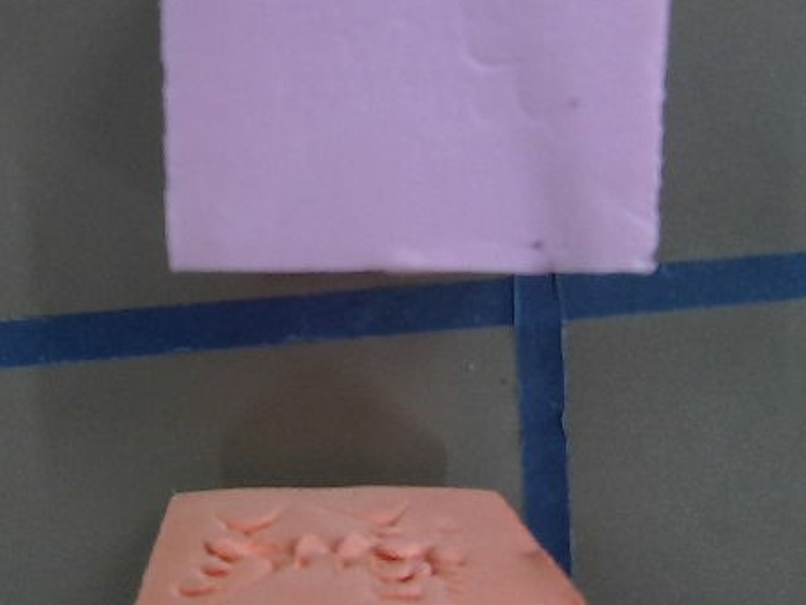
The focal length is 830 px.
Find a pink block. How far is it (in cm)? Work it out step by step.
Position in the image: (416, 22)
Edge pixels: (163, 51), (665, 51)
Apparent size = 665 − 163 = 502 px
Real size ≈ 6.2 cm
Depth = focal length × real size ÷ apparent size = 830 × 6.2 ÷ 502 = 10.3 cm
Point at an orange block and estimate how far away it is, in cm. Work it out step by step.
Position in the image: (355, 586)
Edge pixels: (142, 587), (574, 587)
Apparent size = 574 − 142 = 432 px
Real size ≈ 6.0 cm
Depth = focal length × real size ÷ apparent size = 830 × 6.0 ÷ 432 = 11.5 cm
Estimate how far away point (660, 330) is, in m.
0.170
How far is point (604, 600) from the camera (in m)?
0.176
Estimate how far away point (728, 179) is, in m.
0.166
